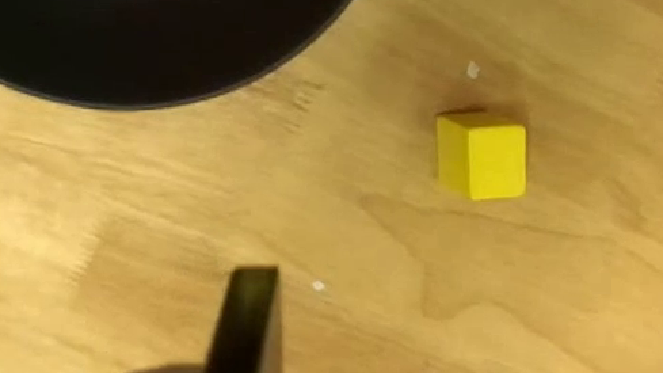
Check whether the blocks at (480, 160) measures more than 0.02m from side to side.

yes

